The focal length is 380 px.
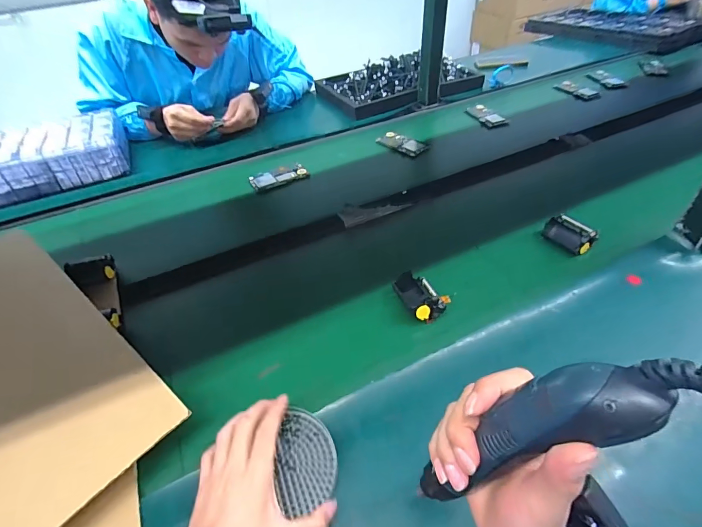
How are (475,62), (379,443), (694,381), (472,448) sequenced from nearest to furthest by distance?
(694,381) < (472,448) < (379,443) < (475,62)

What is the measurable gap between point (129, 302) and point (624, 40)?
5.717ft

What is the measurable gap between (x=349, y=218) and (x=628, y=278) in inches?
17.65

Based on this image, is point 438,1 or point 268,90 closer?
point 438,1

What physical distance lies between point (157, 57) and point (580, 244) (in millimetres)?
1064

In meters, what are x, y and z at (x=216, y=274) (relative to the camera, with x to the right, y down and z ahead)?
(-0.226, 0.019, 0.636)

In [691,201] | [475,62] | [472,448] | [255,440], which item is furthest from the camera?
[475,62]

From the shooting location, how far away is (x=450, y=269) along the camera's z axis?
2.041ft

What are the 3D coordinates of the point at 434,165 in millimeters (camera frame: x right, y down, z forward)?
(233, -273, 1058)

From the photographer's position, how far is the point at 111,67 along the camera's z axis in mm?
939

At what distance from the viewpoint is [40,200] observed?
32.16 inches

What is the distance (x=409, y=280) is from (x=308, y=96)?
0.85 metres

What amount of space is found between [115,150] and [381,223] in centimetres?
60.5

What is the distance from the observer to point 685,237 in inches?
23.27

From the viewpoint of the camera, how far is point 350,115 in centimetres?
102.5

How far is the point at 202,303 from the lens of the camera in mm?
632

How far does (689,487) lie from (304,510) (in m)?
0.38

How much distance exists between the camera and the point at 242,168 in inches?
34.09

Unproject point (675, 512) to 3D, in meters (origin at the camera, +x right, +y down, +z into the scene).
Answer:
(0.313, 0.240, 0.366)

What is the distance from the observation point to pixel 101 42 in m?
0.90

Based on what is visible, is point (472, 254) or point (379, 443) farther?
point (472, 254)

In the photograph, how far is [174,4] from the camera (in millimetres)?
746

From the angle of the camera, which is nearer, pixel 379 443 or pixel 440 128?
pixel 379 443
